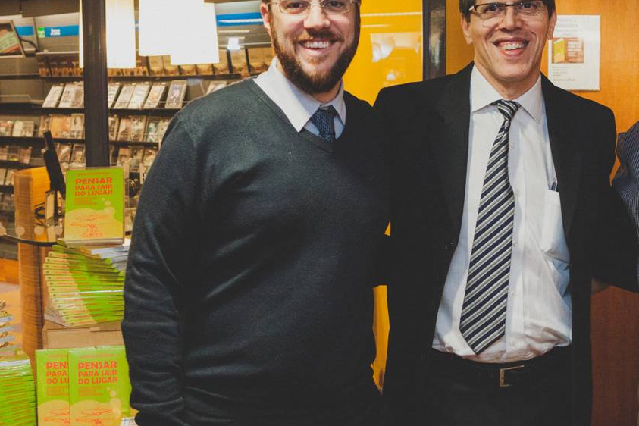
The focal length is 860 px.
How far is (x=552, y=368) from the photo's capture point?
2044 millimetres

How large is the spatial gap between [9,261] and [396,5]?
1954mm

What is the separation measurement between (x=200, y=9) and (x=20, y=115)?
18.8ft

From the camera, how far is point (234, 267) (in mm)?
1834

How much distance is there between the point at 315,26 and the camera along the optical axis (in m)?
1.82

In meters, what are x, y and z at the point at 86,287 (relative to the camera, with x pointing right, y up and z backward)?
(-0.74, -0.24, -2.78)

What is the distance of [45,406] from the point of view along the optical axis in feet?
8.78

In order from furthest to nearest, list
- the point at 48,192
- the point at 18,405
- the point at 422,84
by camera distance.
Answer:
the point at 48,192
the point at 18,405
the point at 422,84

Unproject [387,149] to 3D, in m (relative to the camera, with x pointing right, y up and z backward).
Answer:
(0.17, 0.15, -2.07)

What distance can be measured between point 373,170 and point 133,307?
0.60 m

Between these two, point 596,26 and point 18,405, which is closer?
point 18,405

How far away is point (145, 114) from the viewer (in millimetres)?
4494

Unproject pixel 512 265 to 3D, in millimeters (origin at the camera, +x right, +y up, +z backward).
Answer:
(457, -125, -2000)

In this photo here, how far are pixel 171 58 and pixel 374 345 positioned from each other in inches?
104

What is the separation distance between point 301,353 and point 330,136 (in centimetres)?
48

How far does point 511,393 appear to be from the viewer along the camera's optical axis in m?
2.00

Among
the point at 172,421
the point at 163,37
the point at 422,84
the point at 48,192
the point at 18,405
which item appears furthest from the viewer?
the point at 163,37

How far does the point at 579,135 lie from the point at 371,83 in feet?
5.90

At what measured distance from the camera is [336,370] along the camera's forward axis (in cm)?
187

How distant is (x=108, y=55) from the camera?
329 cm

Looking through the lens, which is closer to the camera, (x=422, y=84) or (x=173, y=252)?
(x=173, y=252)

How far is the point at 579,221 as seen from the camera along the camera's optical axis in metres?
2.04

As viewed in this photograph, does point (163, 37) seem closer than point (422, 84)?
No
